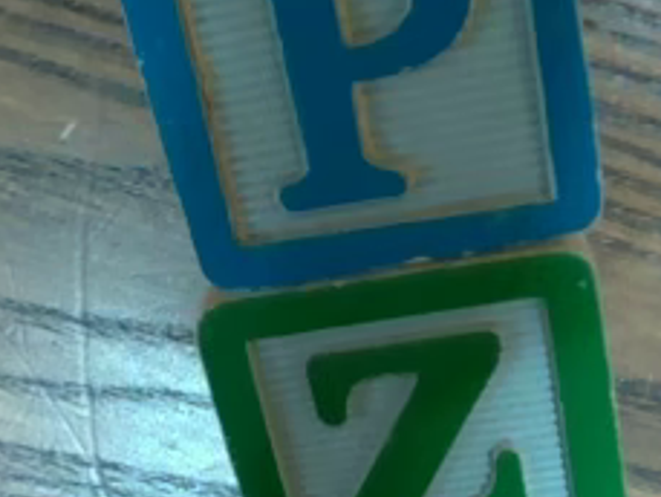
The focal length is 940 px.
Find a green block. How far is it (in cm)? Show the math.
Pixel: (411, 388)
Edge pixels: (234, 464), (612, 414)
Size in pixels = √((612 - 234)² + (464 - 414)²) = 381 px
Real size ≈ 3.0 cm
Distance from the camera = focal length · real size / size in pixels = 940 · 3.0 / 381 = 7.4 cm
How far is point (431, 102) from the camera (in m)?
0.065
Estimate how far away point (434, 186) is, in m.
0.068
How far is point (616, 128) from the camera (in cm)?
9.2
